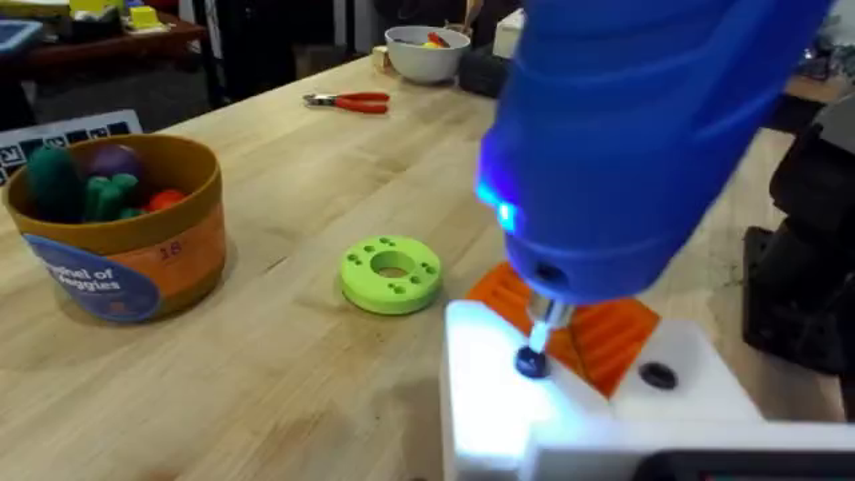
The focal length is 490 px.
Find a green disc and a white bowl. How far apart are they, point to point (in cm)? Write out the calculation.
Green disc: pixel (389, 273), depth ≈ 43.6 cm
White bowl: pixel (428, 50), depth ≈ 80.3 cm
Difference in the image plane ≈ 34.9 cm
Depth difference = 80.3 - 43.6 = 36.7 cm
Total distance = √(difference in the image plane² + depth difference²) = √(34.9² + 36.7²) = 50.6 cm
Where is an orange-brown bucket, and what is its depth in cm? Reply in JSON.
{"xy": [127, 241], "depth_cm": 32.1}
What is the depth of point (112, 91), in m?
3.105
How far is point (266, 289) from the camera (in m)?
0.415
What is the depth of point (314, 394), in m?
0.334
